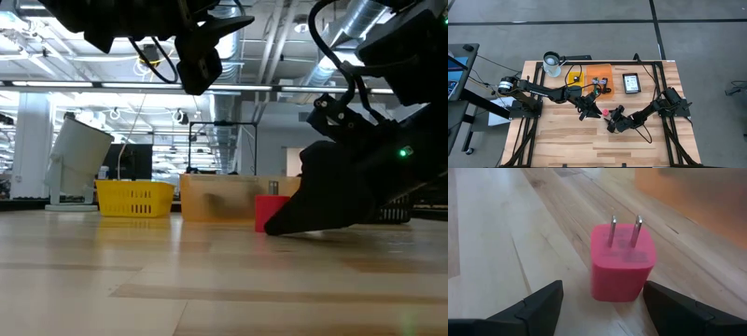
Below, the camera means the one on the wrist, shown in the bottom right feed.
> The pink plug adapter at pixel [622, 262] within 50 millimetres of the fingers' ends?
Yep
